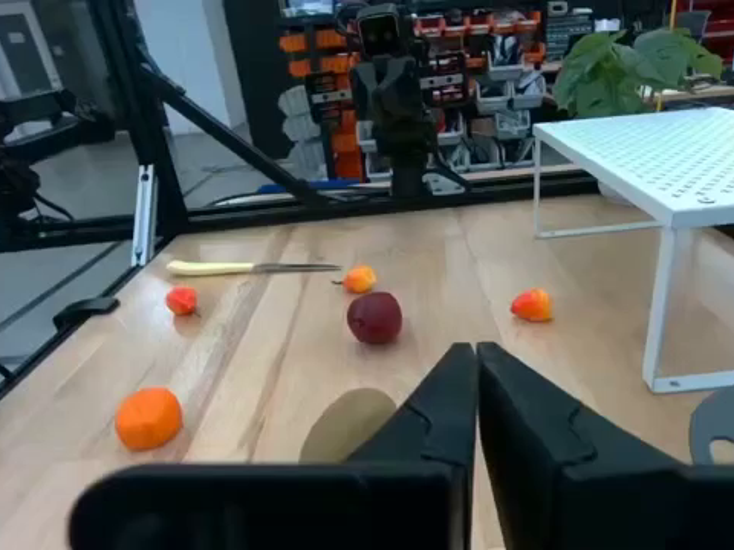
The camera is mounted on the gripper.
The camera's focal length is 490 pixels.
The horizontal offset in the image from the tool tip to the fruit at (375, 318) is 5 centimeters left.
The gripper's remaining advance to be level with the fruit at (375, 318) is 28 centimeters.
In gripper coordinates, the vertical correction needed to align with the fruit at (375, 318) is 12 centimeters down.
